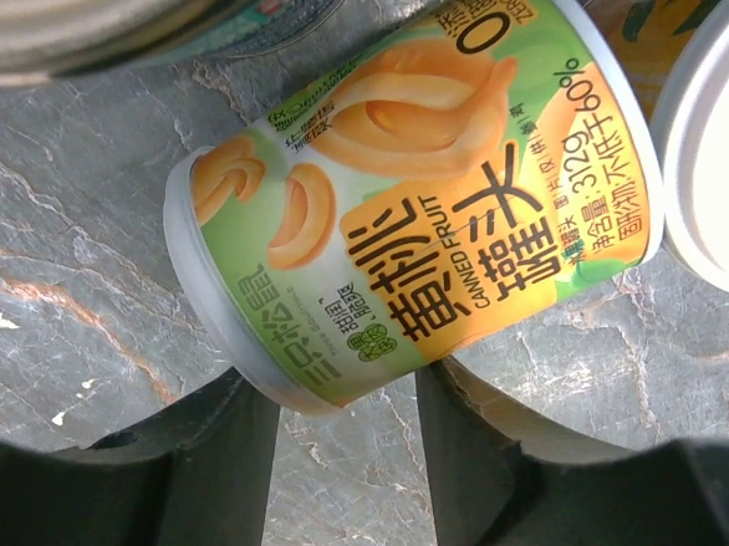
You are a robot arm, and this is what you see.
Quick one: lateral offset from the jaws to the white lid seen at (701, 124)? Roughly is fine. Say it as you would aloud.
right by six centimetres
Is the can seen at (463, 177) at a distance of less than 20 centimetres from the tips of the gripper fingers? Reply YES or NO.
YES
